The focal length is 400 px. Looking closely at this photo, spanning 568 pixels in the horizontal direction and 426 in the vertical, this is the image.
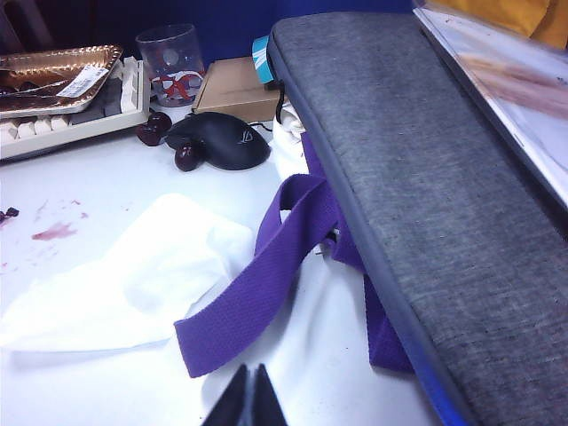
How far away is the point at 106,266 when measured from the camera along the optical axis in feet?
1.016

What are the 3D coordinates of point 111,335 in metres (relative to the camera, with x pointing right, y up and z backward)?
(-0.115, -0.080, -0.262)

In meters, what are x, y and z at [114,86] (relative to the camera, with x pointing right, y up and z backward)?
(-0.216, 0.155, -0.502)

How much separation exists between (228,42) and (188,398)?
0.547 metres

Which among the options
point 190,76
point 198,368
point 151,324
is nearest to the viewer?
point 198,368

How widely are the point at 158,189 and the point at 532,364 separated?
1.134ft

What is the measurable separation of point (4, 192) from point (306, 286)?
376 mm

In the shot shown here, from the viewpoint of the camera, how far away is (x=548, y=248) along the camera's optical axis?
163 millimetres

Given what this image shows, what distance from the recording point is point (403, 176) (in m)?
0.203

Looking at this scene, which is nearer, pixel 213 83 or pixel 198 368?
pixel 198 368

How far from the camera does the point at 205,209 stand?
0.345m

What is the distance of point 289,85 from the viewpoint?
288 millimetres

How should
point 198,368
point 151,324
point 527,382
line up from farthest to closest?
point 151,324 → point 198,368 → point 527,382

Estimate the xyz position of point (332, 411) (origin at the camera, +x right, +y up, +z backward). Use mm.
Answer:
(21, -97, -197)

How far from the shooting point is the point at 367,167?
8.24 inches

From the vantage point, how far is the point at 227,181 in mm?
388

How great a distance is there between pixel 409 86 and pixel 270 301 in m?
0.166

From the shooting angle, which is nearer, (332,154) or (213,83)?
(332,154)

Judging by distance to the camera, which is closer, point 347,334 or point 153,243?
point 347,334

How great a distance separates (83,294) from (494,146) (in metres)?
0.288

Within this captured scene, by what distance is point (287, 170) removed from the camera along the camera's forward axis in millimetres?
306

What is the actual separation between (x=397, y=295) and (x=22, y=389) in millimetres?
230

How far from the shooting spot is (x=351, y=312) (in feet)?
0.784
